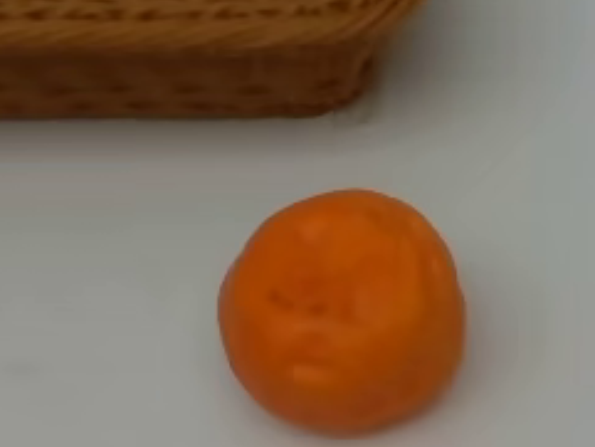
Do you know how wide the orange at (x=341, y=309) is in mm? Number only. 71
